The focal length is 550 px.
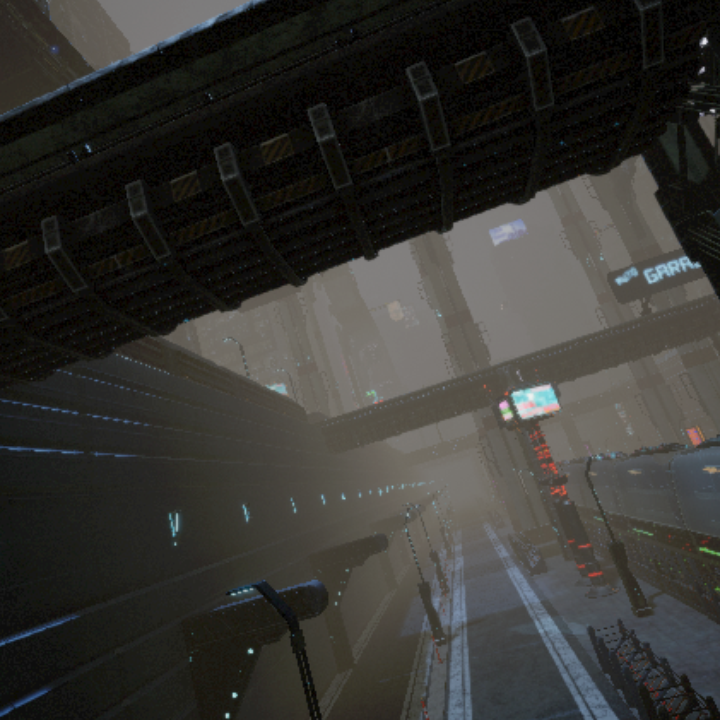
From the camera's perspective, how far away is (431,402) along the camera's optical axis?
119 ft

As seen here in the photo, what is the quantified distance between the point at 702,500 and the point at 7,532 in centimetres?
2265

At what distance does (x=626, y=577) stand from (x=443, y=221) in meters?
17.6

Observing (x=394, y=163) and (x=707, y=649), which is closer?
(x=394, y=163)

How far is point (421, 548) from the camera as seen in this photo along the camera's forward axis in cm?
6460

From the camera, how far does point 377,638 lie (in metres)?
28.1

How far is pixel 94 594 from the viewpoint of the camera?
36.3ft

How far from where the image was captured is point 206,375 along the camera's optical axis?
2200 cm

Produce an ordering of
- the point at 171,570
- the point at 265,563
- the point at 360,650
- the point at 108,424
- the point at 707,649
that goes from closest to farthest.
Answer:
the point at 108,424, the point at 171,570, the point at 707,649, the point at 265,563, the point at 360,650

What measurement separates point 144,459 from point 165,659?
4.70 m

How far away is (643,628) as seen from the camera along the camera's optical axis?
19.2 meters

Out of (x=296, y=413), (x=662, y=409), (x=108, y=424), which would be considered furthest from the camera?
(x=662, y=409)

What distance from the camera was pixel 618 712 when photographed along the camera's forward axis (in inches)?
553

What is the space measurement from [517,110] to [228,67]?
3794 mm

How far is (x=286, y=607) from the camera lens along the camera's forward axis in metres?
8.38

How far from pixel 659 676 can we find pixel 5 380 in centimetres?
1506

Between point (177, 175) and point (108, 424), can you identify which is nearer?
point (177, 175)

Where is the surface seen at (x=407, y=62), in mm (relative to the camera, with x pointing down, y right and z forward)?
(-3831, 597, 6962)

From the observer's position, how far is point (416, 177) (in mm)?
7413

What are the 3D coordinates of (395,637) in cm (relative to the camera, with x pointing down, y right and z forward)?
(1347, 166, 2733)

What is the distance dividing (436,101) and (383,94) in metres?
0.71

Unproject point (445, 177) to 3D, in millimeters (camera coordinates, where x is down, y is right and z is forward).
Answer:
(-2486, 1134, 7412)

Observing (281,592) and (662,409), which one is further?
(662,409)
